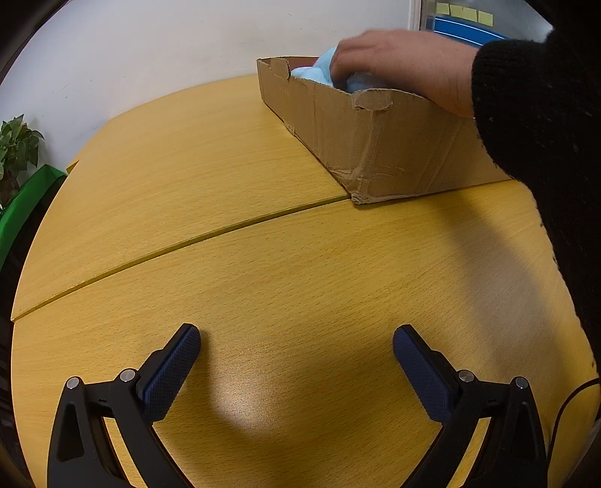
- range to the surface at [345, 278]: 12.7 centimeters
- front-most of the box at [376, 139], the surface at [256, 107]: the box at [376, 139]
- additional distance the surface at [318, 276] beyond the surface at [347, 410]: 4.2 centimeters
